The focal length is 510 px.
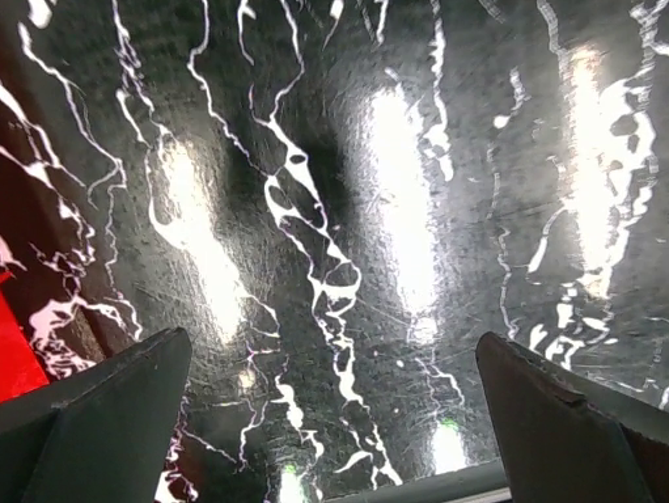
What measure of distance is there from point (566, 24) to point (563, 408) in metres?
0.200

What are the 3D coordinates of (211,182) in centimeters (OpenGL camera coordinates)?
(-5.7, 3.2, -23.9)

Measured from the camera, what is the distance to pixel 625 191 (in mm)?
258

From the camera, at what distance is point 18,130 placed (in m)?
0.225

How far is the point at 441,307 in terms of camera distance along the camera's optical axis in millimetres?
267

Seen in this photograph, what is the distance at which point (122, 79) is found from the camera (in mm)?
223

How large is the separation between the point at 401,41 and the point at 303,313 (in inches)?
5.37

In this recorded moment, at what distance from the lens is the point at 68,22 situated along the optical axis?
0.215m

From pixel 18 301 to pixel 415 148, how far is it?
0.205 m

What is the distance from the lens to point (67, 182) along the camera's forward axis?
233mm

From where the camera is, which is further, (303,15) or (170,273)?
(170,273)

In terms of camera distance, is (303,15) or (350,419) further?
(350,419)

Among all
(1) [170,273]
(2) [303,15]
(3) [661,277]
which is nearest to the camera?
(2) [303,15]

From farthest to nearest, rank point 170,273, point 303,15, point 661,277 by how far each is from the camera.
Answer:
point 661,277 → point 170,273 → point 303,15

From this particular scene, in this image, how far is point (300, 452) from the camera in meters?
0.286

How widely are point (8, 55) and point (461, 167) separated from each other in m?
0.203

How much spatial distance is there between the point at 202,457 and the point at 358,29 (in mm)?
235

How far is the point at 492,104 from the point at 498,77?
1.2 cm

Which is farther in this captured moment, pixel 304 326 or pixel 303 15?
pixel 304 326

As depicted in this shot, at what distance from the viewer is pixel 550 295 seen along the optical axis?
27.1 cm

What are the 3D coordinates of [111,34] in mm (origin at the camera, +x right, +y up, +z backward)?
(-93, 90, -218)

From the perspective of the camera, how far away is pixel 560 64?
0.237 meters

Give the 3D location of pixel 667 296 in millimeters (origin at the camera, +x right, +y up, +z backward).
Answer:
(184, -25, -277)
